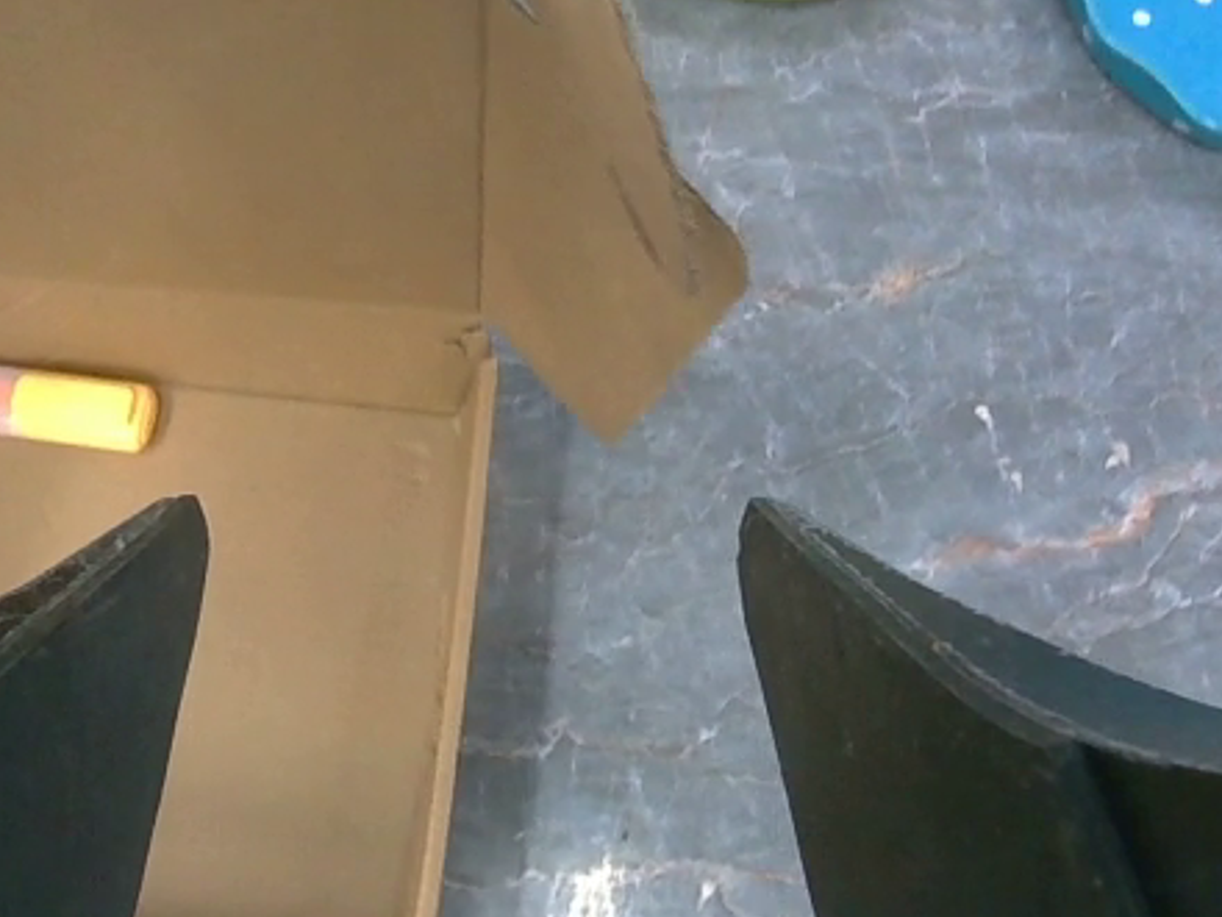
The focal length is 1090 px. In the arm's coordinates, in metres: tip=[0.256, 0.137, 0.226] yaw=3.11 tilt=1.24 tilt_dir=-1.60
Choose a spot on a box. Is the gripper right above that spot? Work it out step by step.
Box: pixel (231, 104)
Spot straight below the gripper: (477, 680)
Offset right in the picture ≈ -0.050 m
Offset up in the picture ≈ 0.101 m
Picture right, in the arm's axes = (cos(yaw), sin(yaw)) = (cos(3.11), sin(3.11)) = (-1.000, 0.032)
Picture up, in the arm's axes = (-sin(yaw), cos(yaw)) = (-0.032, -1.000)
Move = offset right * picture right + offset up * picture up = -0.050 * (-1.000, 0.032) + 0.101 * (-0.032, -1.000) = (0.047, -0.103) m
Goal = tip + move = (0.256, 0.137) + (0.047, -0.103) = (0.303, 0.034) m
Length of the move = sqrt(0.047^2 + (-0.103)^2) = 0.113 m
Lined up (within 0.02 m)? 0.113 >= 0.02, so no
